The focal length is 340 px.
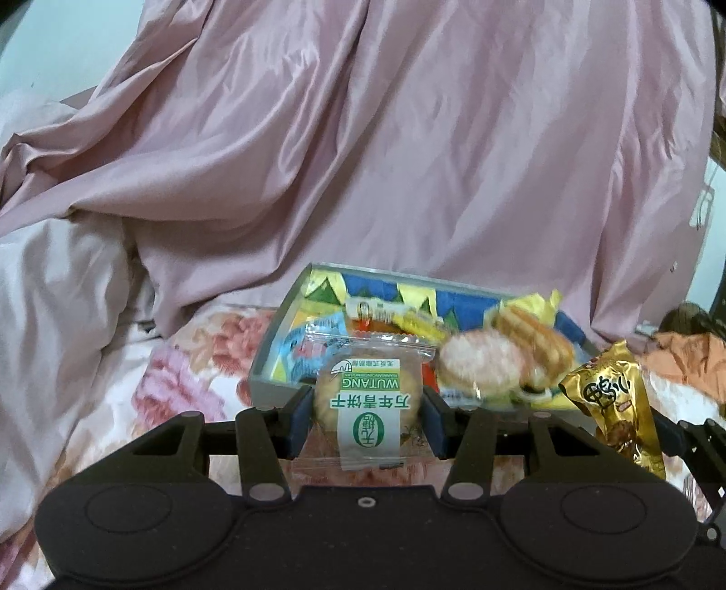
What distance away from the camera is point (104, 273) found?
252 mm

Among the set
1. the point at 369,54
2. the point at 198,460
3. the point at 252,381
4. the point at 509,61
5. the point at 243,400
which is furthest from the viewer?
the point at 509,61

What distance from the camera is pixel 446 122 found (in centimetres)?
45.2

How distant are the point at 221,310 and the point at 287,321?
0.08 metres

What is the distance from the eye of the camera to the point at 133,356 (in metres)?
0.31

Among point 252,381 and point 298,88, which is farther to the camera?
point 298,88

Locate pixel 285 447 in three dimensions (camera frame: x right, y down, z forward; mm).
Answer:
(-25, 41, 95)

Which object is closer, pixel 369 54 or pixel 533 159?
pixel 369 54

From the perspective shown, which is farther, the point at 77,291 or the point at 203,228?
the point at 203,228

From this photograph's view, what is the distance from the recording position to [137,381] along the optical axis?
0.28m

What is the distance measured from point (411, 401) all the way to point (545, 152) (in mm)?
474

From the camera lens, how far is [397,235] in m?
0.51

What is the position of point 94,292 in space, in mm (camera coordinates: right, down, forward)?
(-257, -20, 243)

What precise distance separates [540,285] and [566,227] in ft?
0.41

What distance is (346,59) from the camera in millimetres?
330

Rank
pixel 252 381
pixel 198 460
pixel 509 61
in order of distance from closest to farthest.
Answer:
pixel 198 460, pixel 252 381, pixel 509 61

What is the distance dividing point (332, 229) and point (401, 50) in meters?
0.29

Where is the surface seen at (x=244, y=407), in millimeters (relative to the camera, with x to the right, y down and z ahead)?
(-101, 79, 262)

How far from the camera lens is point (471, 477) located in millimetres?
63

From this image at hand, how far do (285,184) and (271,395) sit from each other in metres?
0.25

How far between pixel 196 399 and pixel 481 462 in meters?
0.26

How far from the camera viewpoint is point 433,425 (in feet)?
0.37

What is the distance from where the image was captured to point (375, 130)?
0.47 meters
